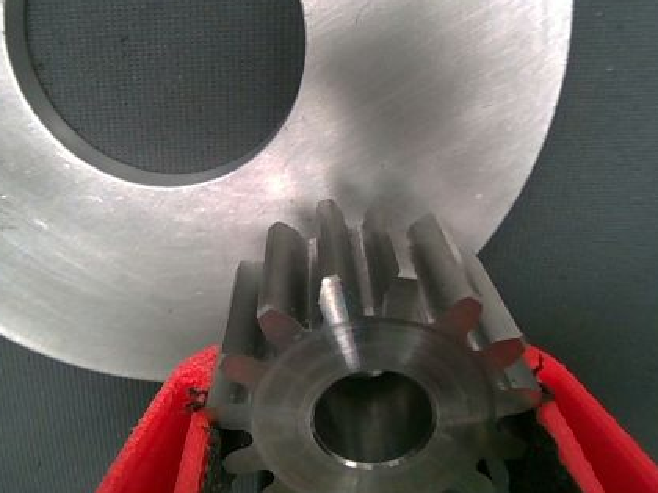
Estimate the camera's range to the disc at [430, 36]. Roughly 0.095 m.
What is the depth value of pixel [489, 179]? 0.106 m from the camera.
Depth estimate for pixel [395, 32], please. I'd estimate 0.095 m.
